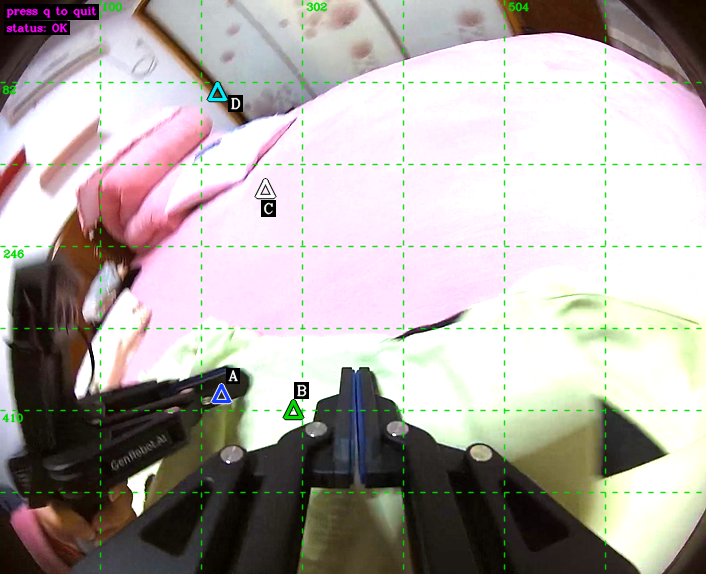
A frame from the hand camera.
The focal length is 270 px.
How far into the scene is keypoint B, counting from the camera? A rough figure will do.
roughly 13 cm
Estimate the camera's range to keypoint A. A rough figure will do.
roughly 14 cm
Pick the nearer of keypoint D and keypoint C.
keypoint C
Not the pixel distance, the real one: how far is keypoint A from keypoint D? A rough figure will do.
roughly 240 cm
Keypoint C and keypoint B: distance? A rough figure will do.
roughly 41 cm
